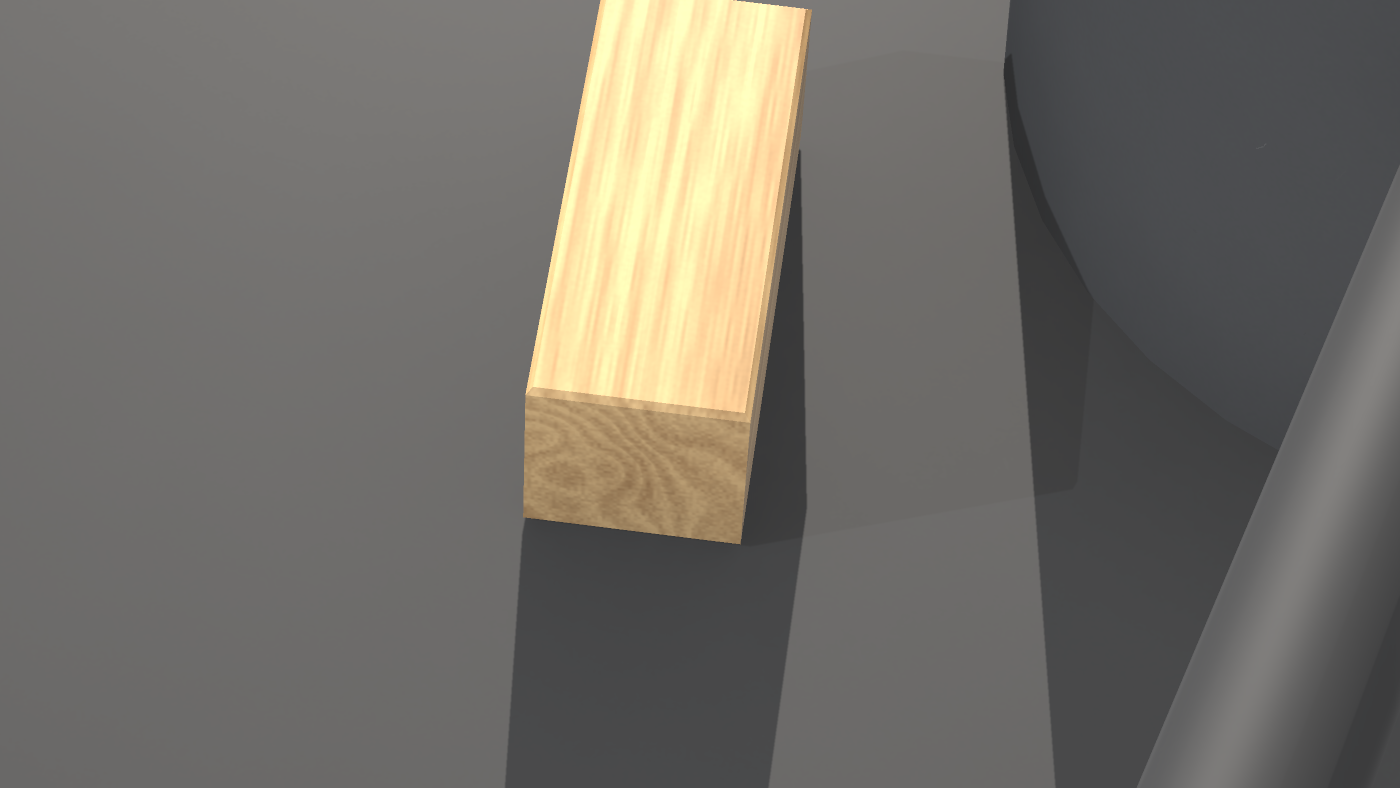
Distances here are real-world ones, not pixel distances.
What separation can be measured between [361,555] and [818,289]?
0.258ft

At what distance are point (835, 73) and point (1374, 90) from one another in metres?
0.121

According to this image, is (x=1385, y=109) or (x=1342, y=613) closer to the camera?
(x=1342, y=613)

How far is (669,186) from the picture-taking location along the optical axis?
23.97 inches

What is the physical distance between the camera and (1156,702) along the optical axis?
0.594 metres

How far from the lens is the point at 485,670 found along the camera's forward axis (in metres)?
0.593

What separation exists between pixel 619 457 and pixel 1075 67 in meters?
0.083

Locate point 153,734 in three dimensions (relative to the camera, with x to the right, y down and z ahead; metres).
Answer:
(-0.071, 0.044, 0.584)

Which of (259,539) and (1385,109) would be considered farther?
(259,539)

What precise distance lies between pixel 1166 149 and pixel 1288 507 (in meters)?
0.129

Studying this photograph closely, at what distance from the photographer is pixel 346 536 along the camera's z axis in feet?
1.986

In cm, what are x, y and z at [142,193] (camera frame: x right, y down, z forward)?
(-7.9, -2.8, 64.1)

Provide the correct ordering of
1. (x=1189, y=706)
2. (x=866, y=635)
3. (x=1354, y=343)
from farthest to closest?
(x=866, y=635) > (x=1354, y=343) > (x=1189, y=706)

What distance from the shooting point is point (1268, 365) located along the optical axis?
61.0 cm

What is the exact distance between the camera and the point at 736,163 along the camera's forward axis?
0.612 metres

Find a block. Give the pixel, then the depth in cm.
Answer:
(666, 268), 60.0 cm

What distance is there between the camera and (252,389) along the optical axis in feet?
2.035

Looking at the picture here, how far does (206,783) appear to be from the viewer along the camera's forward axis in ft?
1.903
